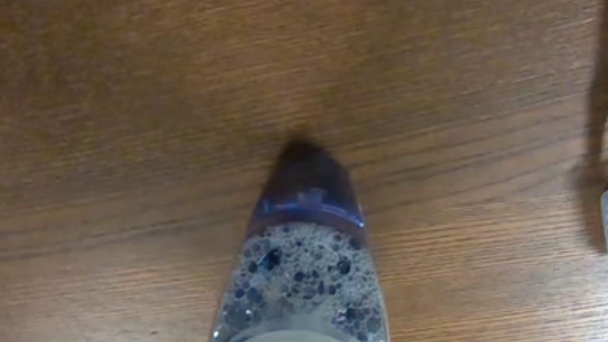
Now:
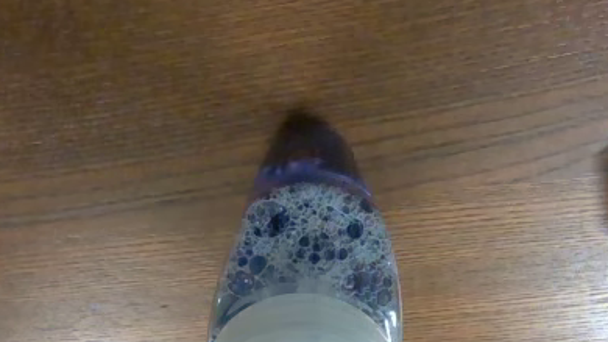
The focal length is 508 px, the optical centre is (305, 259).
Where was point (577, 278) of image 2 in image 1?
[558, 294]
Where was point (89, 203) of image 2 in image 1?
[78, 236]
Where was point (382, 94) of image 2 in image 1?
[353, 122]
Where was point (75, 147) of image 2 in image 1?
[62, 184]
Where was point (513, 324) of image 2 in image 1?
[497, 340]
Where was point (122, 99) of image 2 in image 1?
[104, 136]
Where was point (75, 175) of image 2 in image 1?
[63, 210]
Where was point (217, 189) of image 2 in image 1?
[199, 219]
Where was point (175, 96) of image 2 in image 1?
[154, 132]
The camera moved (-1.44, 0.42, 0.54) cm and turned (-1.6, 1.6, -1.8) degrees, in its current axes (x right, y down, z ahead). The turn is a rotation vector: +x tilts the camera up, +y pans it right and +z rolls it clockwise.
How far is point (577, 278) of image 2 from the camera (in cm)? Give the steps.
Same point in image 1: (558, 294)
Lens distortion: small
Corrected for the turn = (558, 294) rotated by (1.6, -1.6, 1.8) degrees = (539, 287)
Parallax in x = 539 - 577 = -38 px
Pixels from centre = 539 - 305 = 234 px
Depth = (focal length * move right - pixels from centre * move ahead) / parallax = (508 * (-1.44) - 234 * 0.54) / (-38) = (-731.52 - 126.36) / (-38) = -857.88 / (-38) = 22.6 cm
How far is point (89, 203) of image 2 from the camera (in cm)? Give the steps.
Same point in image 1: (78, 236)
Lens distortion: small
Corrected for the turn = (78, 236) rotated by (1.6, -1.6, 1.8) degrees = (61, 214)
Parallax in x = 61 - 89 = -28 px
Pixels from centre = 61 - 305 = -244 px
Depth = (focal length * move right - pixels from centre * move ahead) / parallax = (508 * (-1.44) - (-244) * 0.54) / (-28) = (-731.52 - (-131.76)) / (-28) = -599.76 / (-28) = 21.4 cm
